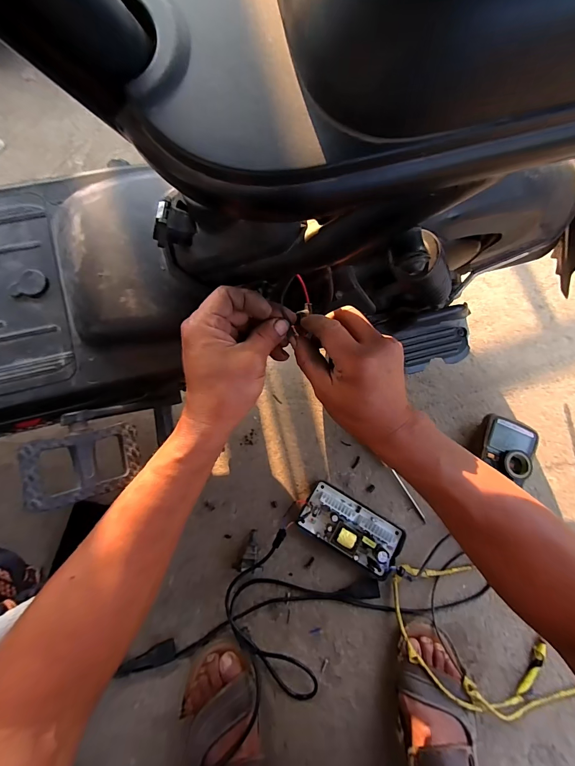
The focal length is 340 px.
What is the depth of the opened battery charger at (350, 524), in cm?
55.4
